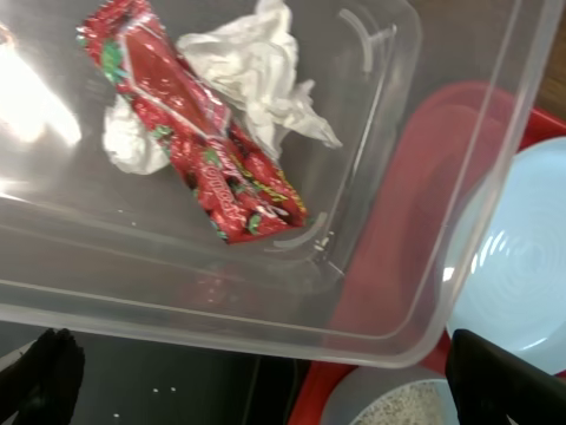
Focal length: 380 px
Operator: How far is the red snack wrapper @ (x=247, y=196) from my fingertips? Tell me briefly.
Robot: roughly 0.114 meters
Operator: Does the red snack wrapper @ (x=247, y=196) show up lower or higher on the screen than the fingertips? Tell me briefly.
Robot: The red snack wrapper @ (x=247, y=196) is higher in the shot.
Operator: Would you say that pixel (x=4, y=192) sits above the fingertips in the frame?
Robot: yes
